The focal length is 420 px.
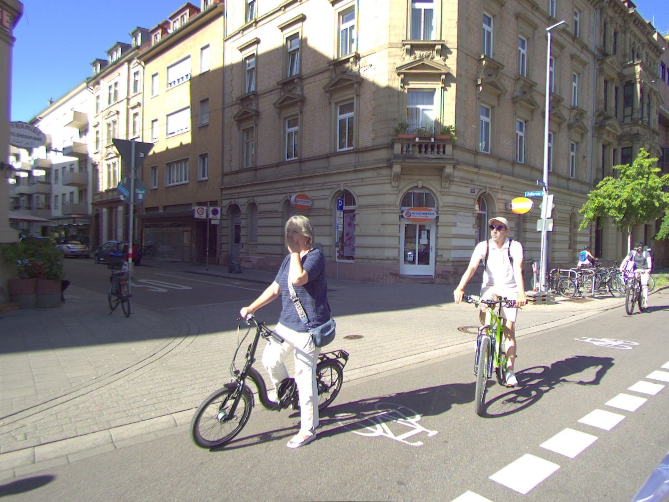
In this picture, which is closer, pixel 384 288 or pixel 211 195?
pixel 384 288

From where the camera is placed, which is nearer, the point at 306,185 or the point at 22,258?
the point at 22,258

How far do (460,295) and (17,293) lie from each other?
30.8 ft

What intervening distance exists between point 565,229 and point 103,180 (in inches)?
1412

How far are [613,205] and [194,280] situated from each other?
20.5 meters

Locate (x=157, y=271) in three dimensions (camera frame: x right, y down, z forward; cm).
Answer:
(-897, 98, 2137)

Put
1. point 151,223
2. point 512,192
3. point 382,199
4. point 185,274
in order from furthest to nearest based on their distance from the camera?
point 151,223 → point 185,274 → point 512,192 → point 382,199

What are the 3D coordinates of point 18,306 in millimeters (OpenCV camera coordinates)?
(-6630, 1122, 8978)

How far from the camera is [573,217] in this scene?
23.3 metres

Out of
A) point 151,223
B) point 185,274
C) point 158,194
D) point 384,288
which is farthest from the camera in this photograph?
point 151,223

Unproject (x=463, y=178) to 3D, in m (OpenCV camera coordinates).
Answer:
(5.13, -2.77, 16.25)

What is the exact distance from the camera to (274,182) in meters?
20.8

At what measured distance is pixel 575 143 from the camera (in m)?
23.3

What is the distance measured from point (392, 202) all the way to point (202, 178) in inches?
575

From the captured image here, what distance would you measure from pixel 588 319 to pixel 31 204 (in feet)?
211

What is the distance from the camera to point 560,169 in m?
21.3

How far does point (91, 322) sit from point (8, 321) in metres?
1.34

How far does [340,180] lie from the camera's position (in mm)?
17737

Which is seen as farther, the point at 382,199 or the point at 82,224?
the point at 82,224

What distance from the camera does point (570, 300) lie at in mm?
12112

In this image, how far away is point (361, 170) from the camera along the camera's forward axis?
16949 millimetres

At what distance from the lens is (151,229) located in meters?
30.4

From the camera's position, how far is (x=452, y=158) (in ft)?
49.2
